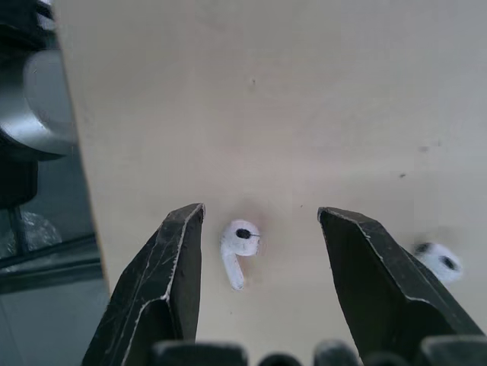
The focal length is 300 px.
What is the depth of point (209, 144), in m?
0.119
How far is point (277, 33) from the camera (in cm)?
11.4
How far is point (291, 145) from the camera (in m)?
0.118
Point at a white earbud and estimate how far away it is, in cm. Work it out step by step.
Location: (240, 236)
Edge pixels: (227, 274), (248, 222)
Span in the image = √((248 − 227)² + (274 − 222)²) = 56 px
True span ≈ 2.3 cm
Distance = focal length × true span / span in the image = 300 × 2.3 / 56 = 12.3 cm
